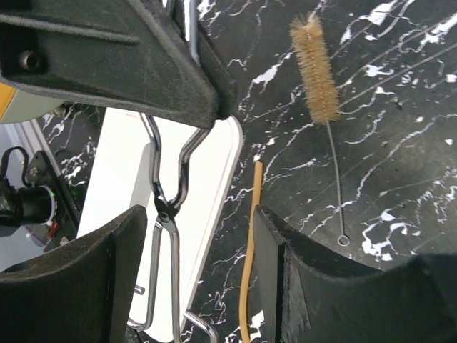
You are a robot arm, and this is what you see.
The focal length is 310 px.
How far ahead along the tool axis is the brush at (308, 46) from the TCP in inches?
approx. 6.8 in

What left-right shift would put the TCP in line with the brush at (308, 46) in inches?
3.6 in to the right

